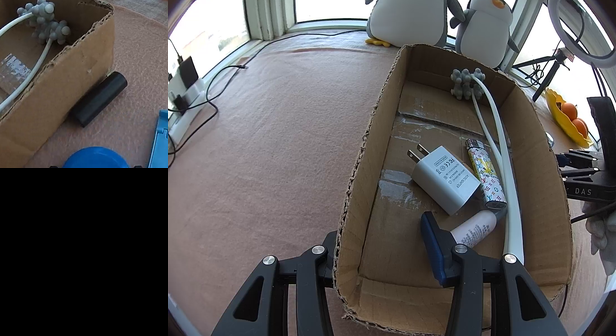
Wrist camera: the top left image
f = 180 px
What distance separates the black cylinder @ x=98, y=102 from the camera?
133 millimeters

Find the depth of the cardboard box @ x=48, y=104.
100 millimeters

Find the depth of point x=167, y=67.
163 millimeters

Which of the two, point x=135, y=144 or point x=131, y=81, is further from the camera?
point x=131, y=81

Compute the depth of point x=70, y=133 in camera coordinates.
133 millimeters

